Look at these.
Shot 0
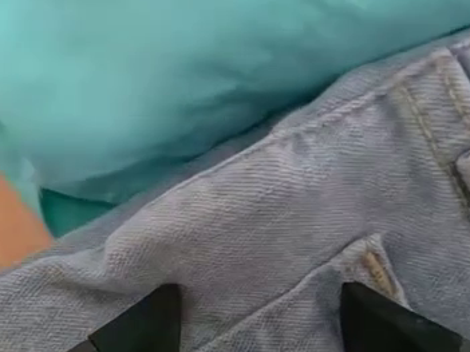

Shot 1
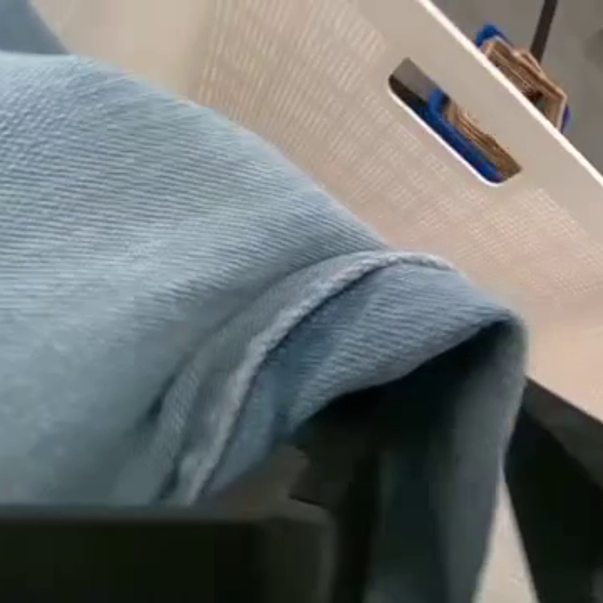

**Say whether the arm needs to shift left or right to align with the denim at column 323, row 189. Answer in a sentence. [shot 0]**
The side of the gripper that the denim at column 323, row 189 is on is the right.

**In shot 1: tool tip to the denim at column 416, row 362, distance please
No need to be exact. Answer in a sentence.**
The denim at column 416, row 362 sits 0.03 metres from the gripper's fingertips.

